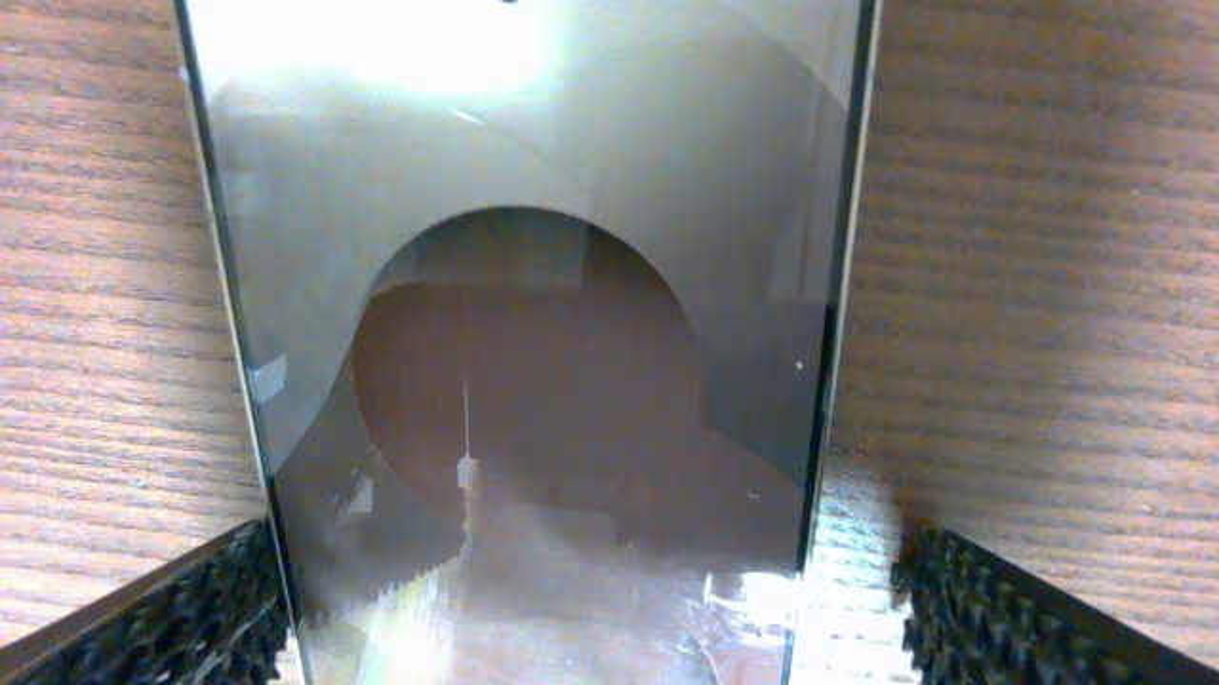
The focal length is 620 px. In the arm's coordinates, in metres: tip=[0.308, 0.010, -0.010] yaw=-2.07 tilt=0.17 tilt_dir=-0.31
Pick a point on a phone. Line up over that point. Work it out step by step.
Phone: at (536, 181)
Spot straight below the gripper: (607, 561)
Error right in the picture ≈ -0.008 m
Error up in the picture ≈ 0.057 m
Picture right, in the arm's axes = (cos(yaw), sin(yaw)) = (cos(-2.07), sin(-2.07)) = (-0.479, -0.878)
Picture up, in the arm's axes = (-sin(yaw), cos(yaw)) = (0.878, -0.479)
Move = error right × picture right + error up × picture up = -0.008 × (-0.479, -0.878) + 0.057 × (0.878, -0.479) = (0.054, -0.020) m
Target = tip + move = (0.308, 0.010) + (0.054, -0.020) = (0.362, -0.010) m
Length of the move = √(0.054² + (-0.020)²) = 0.058 m
Lined up already (within 0.02 m)? 0.058 ≥ 0.02, so no
